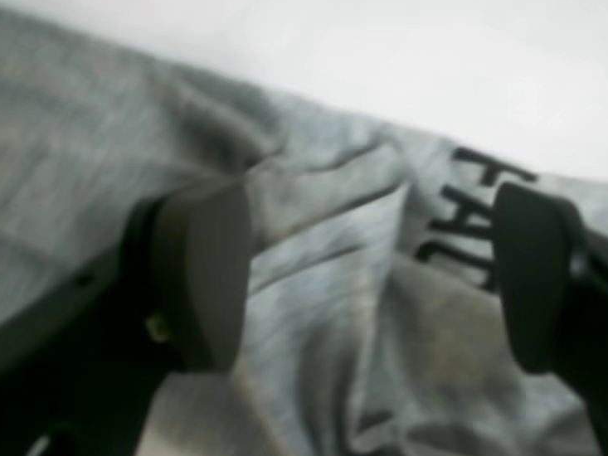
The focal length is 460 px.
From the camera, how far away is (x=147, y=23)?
26.3cm

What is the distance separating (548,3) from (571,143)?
7.9cm

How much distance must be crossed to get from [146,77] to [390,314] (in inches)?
6.79

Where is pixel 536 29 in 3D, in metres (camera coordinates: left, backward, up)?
(-0.120, -0.222, 0.103)

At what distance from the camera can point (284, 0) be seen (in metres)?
0.253

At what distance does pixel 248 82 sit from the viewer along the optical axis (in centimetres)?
23.9

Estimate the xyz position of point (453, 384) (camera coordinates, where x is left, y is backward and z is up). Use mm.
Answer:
(-65, -188, -68)

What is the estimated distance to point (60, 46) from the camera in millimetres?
261

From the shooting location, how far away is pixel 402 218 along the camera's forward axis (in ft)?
0.674

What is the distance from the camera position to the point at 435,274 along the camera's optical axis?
0.653 feet

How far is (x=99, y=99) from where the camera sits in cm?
24.6

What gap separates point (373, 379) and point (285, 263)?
6.4 cm

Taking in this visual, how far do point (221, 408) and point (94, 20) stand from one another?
21.7 cm

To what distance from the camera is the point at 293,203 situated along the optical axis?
0.693 ft

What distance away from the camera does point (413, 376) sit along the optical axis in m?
0.192

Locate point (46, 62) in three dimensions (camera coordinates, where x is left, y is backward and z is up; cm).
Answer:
(13.1, -25.8, 8.6)

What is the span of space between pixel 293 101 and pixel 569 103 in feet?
0.451

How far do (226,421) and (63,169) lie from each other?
0.141 m
